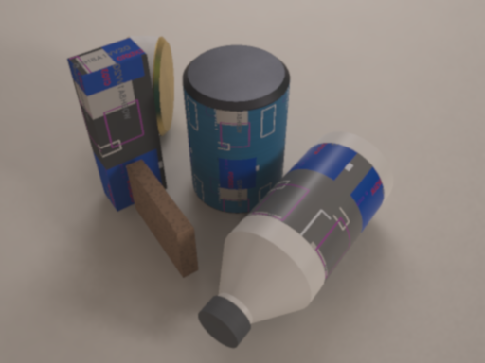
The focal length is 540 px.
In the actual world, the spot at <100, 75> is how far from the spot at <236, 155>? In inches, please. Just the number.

4.1

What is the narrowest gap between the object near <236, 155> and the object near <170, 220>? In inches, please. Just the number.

1.3

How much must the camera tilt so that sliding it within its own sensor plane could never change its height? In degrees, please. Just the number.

44

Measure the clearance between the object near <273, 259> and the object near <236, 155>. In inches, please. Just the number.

0.4

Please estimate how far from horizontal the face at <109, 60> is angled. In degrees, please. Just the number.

1

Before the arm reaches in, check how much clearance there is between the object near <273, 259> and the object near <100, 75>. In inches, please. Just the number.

3.5

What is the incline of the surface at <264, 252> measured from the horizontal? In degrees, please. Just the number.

33

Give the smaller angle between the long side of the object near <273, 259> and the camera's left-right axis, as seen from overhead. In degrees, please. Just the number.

54

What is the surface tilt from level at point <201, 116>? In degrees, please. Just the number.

90

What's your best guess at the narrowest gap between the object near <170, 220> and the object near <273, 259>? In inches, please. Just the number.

0.8

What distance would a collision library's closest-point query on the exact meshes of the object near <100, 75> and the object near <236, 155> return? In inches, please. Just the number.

0.8

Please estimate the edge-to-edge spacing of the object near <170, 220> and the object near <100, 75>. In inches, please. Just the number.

0.2

